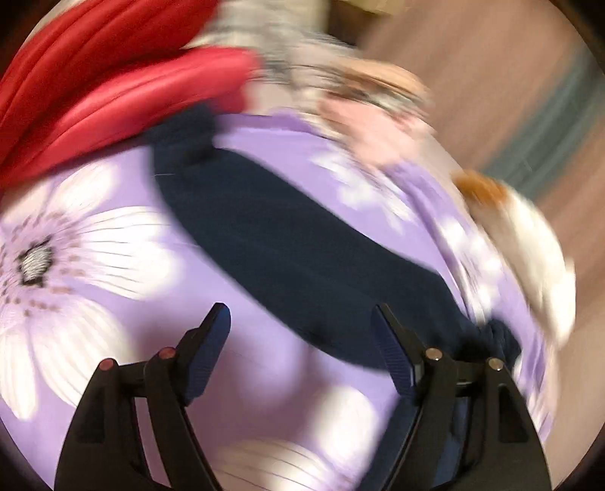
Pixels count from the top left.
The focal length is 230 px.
**Question:** What is the depth value of the surface at 281,392, in cm?
**Answer:** 13.7

**Question:** how much further back is the surface at 499,275 compared to the surface at 253,357
I need it in cm.
**Answer:** 23.9

**Question:** What is the true 3D distance from the surface at 253,357 to the surface at 320,71, in cm?
**Answer:** 68.1

**Question:** Check whether the surface at 445,107 lies at a greater depth than the surface at 277,336.
**Answer:** Yep

**Question:** Pick the nearer of the surface at 300,380 and the surface at 320,71.
**Answer:** surface at 300,380

**Question:** Estimate the real-world distance between the surface at 300,380 and the surface at 281,392. I need it in cm.
**Answer:** 1.8

